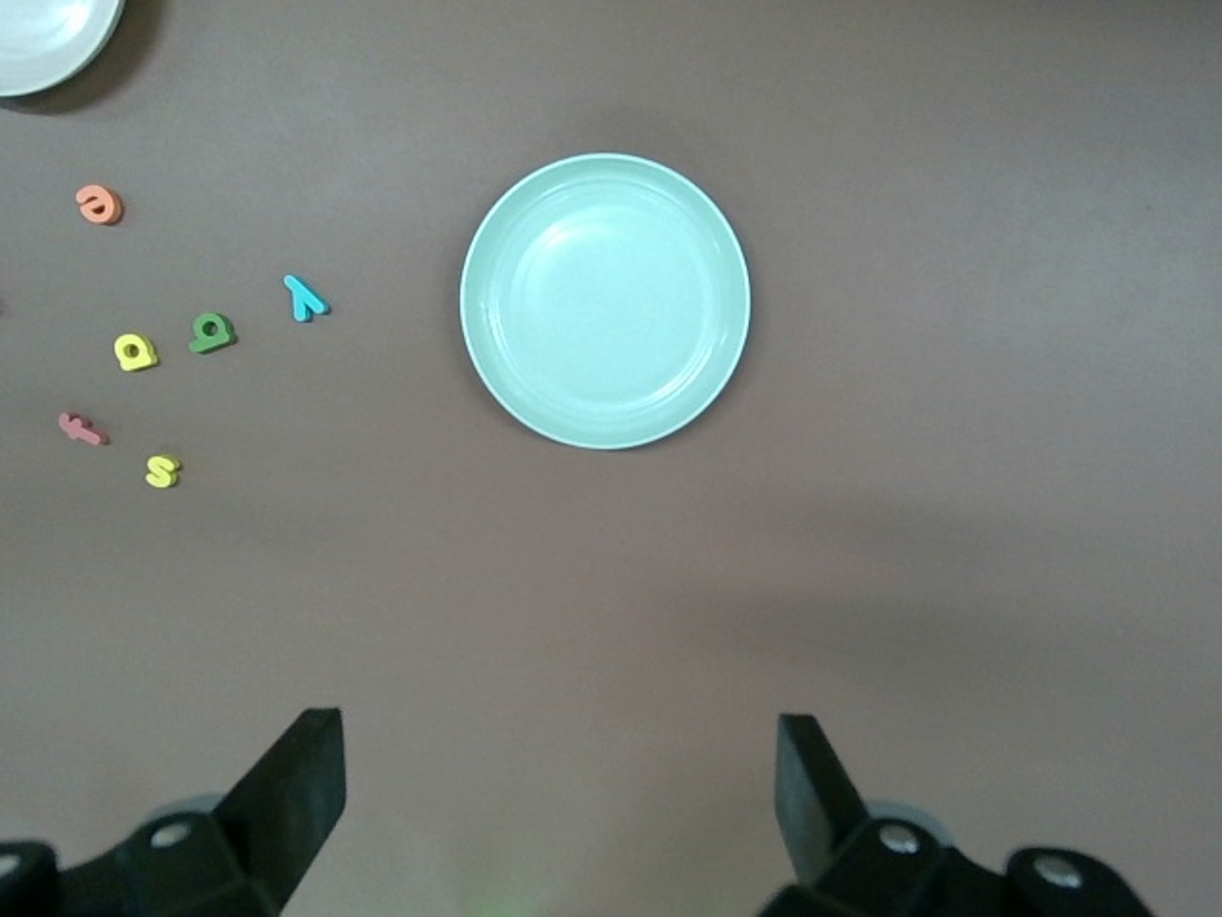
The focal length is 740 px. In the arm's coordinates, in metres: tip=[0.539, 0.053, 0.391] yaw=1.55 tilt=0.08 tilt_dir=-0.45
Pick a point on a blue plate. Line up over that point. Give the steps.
Blue plate: at (604, 276)
Going straight down, the gripper lands at: (613, 445)
Gap right in the image ≈ -0.005 m
Gap up in the image ≈ 0.119 m
Image right, in the arm's axes = (cos(yaw), sin(yaw)) = (cos(1.55), sin(1.55)) = (0.021, 1.000)
Image up, in the arm's axes = (-sin(yaw), cos(yaw)) = (-1.000, 0.021)
Move = gap right × image right + gap up × image up = -0.005 × (0.021, 1.000) + 0.119 × (-1.000, 0.021) = (-0.119, -0.003) m
New position = tip + move = (0.539, 0.053) + (-0.119, -0.003) = (0.420, 0.050) m
Distance to move = √((-0.119)² + (-0.003)²) = 0.119 m
Lined up before moving (within 0.02 m)? 0.119 ≥ 0.02, so no
